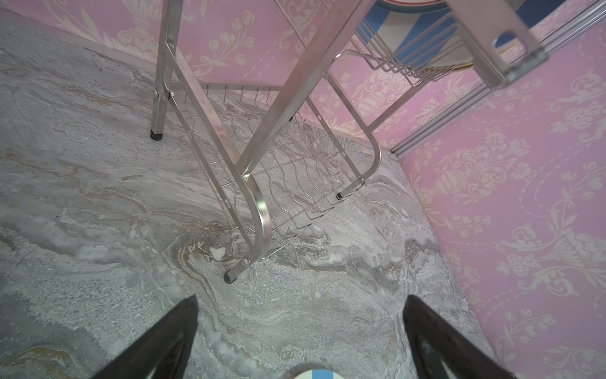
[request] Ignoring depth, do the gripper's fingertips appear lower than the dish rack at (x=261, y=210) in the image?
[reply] Yes.
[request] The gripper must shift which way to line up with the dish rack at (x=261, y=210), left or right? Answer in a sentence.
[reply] The answer is left.
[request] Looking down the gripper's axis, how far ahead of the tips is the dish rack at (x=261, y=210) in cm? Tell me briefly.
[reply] 10.5 centimeters forward.
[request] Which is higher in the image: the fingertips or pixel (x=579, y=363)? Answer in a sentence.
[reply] The fingertips are higher in the image.
